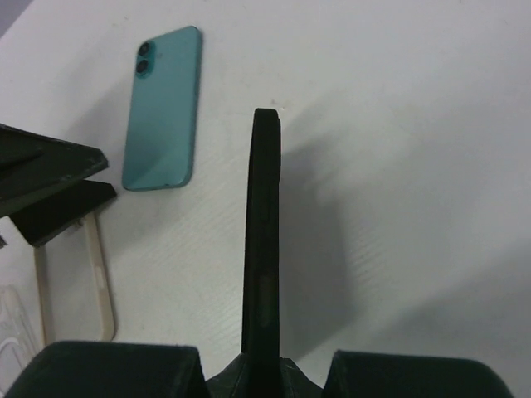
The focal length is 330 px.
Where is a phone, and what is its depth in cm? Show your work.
Pixel: (163, 108)
Endpoints: (155, 189), (170, 32)
Size in the image = √((170 − 155)² + (189 − 32)²) = 158 px
Actual size ≈ 11.2 cm
Depth = focal length × actual size ÷ size in the image = 330 × 11.2 ÷ 158 = 23.4 cm
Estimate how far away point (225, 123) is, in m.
0.22
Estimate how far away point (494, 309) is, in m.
0.16
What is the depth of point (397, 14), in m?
0.17
